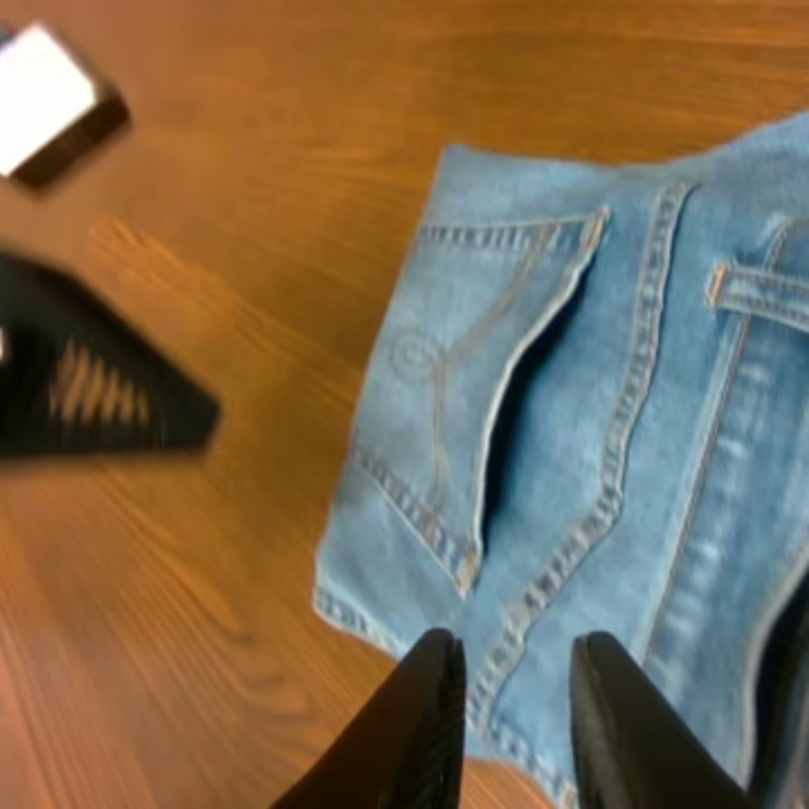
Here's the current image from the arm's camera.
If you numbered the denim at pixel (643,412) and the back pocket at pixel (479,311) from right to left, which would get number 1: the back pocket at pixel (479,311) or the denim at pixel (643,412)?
the denim
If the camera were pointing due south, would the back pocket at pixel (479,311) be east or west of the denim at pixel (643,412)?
east
